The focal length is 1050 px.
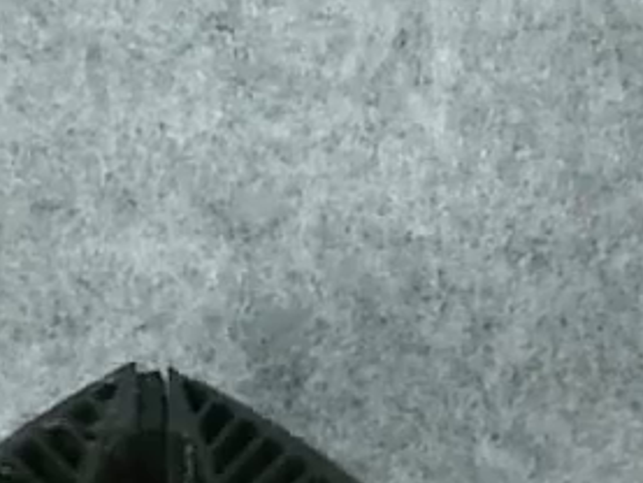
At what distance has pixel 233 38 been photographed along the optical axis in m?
0.15

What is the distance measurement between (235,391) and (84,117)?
43 mm

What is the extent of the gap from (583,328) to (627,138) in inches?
1.07

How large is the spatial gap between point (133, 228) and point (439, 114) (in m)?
0.04

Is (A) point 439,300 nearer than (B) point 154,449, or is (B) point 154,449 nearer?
(B) point 154,449

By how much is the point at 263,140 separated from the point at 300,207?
0.035 ft

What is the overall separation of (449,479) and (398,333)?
0.02m

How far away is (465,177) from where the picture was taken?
0.15 metres

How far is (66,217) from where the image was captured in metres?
0.14

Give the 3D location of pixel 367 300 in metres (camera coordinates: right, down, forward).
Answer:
(0.006, 0.008, 0.143)

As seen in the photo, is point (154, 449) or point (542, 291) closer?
point (154, 449)

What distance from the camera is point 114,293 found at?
0.461ft

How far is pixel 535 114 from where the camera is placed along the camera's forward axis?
14.9 cm

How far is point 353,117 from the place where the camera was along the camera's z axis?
147mm

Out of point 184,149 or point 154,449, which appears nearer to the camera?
point 154,449

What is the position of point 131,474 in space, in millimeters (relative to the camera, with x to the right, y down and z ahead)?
(-21, 26, 118)

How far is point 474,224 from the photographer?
0.15 metres

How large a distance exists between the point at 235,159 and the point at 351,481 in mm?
54

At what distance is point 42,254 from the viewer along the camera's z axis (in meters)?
0.14

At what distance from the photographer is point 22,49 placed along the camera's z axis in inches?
5.66

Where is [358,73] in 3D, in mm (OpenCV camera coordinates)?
(5, -23, 147)
